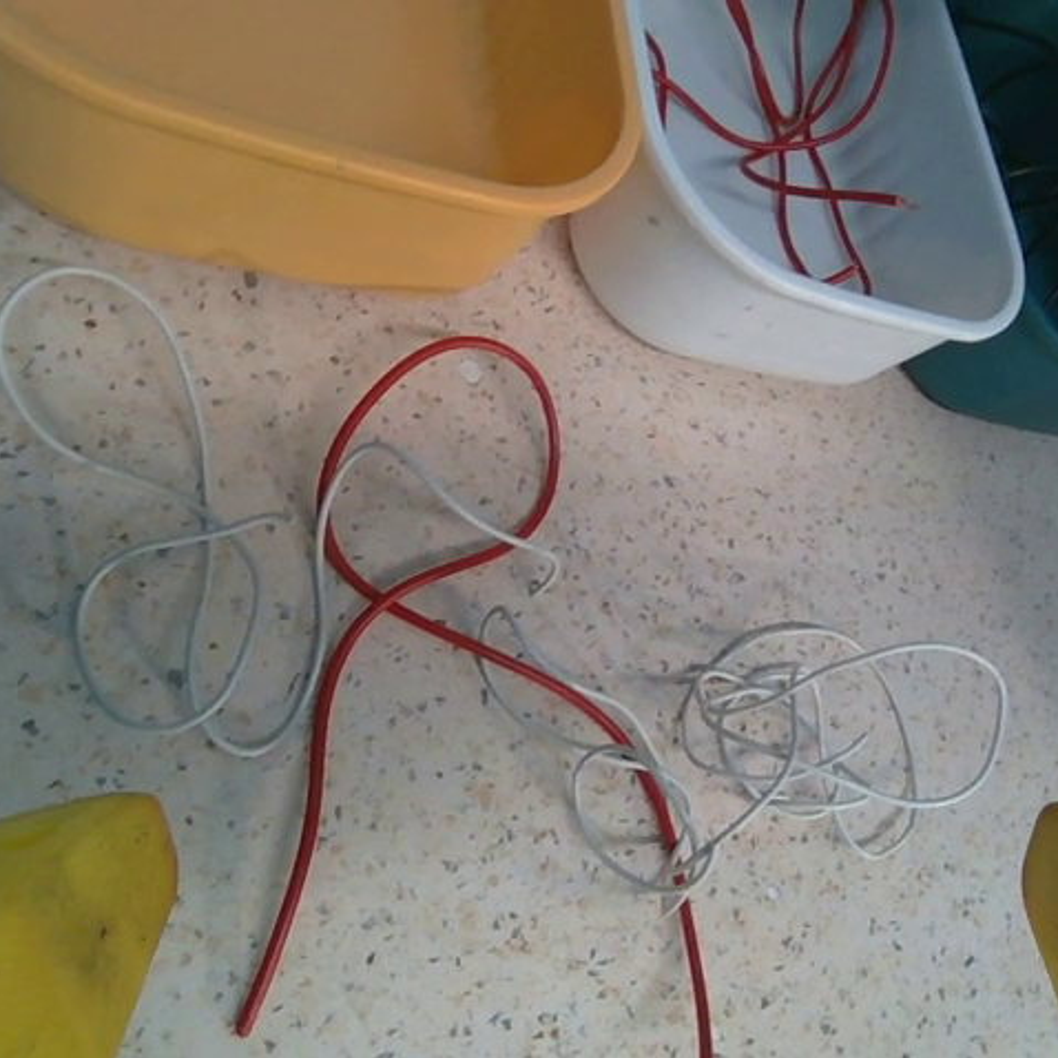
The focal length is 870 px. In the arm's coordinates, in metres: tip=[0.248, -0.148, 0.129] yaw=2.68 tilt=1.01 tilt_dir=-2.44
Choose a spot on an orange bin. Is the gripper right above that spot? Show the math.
Orange bin: pixel (193, 111)
Where the gripper would land: (309, 873)
Error right in the image: about -0.057 m
Error up in the image: about 0.127 m
Image right, in the arm's axes = (cos(yaw), sin(yaw)) = (cos(2.68), sin(2.68)) = (-0.895, 0.445)
Image up, in the arm's axes = (-sin(yaw), cos(yaw)) = (-0.445, -0.895)
Move = error right * image right + error up * image up = -0.057 * (-0.895, 0.445) + 0.127 * (-0.445, -0.895) = (-0.005, -0.139) m
New position = tip + move = (0.248, -0.148) + (-0.005, -0.139) = (0.243, -0.287) m
Distance to move = sqrt((-0.005)^2 + (-0.139)^2) = 0.139 m
Lined up (within 0.02 m)? 0.139 >= 0.02, so no
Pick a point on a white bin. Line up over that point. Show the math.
White bin: pixel (680, 255)
Where the gripper would land: (309, 873)
Error right in the image: about 0.068 m
Error up in the image: about 0.162 m
Image right, in the arm's axes = (cos(yaw), sin(yaw)) = (cos(2.68), sin(2.68)) = (-0.895, 0.445)
Image up, in the arm's axes = (-sin(yaw), cos(yaw)) = (-0.445, -0.895)
Move = error right * image right + error up * image up = 0.068 * (-0.895, 0.445) + 0.162 * (-0.445, -0.895) = (-0.133, -0.115) m
New position = tip + move = (0.248, -0.148) + (-0.133, -0.115) = (0.115, -0.263) m
Distance to move = sqrt((-0.133)^2 + (-0.115)^2) = 0.176 m
Lined up before the move (within 0.02 m)? 0.176 >= 0.02, so no
